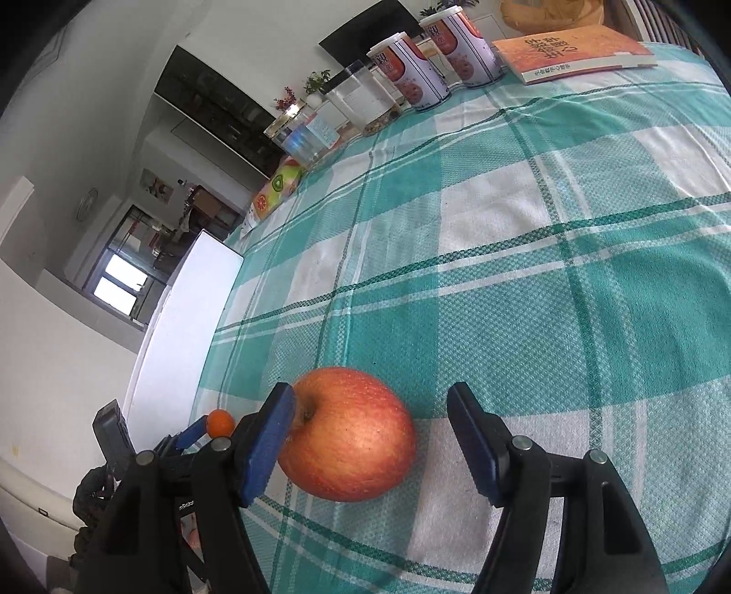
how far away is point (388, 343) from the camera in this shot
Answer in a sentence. From where the picture was taken, point (388, 343) is about 172 mm away.
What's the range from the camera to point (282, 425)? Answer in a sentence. The range from the camera to point (282, 425) is 95 mm.
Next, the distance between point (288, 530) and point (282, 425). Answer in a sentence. Point (282, 425) lies at a distance from point (288, 530) of about 121 mm.
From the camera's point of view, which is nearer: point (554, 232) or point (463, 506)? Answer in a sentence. Point (554, 232) and point (463, 506) differ in depth, and the closer of them is point (463, 506).
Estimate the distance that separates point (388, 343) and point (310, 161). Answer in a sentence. A straight line from point (388, 343) to point (310, 161) would be 416 mm long.
